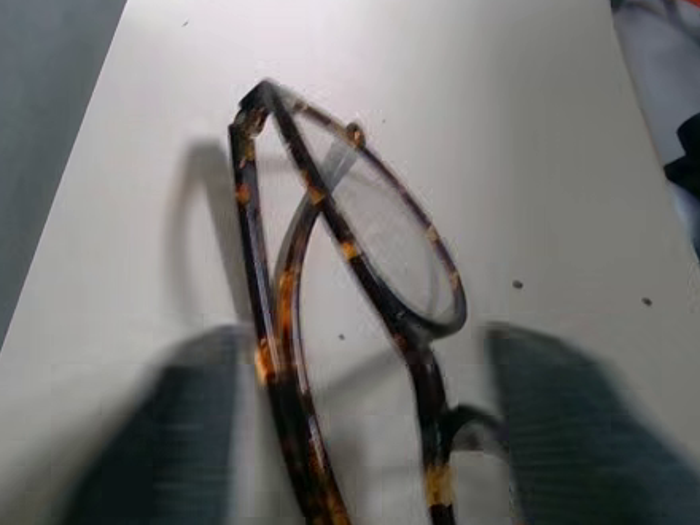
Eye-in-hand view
Q: Next: depth of the surface at <333, 178> minus depth of the surface at <29, 444>. Report lengths in millimeters.
A: approx. 51 millimetres
Q: Next: depth of the surface at <581, 59> minus depth of the surface at <435, 376>. Report lengths in millimeters.
A: approx. 85 millimetres
Q: Next: depth of the surface at <266, 248> minus depth of the surface at <274, 509>. Report lengths in millimeters.
A: approx. 23 millimetres
Q: Give me the range from the camera to the surface at <213, 128>. Report lengths in millimeters.
A: approx. 140 millimetres
Q: distance the surface at <266, 248> and the surface at <274, 509>
Report lengths in millimeters.
A: approx. 51 millimetres
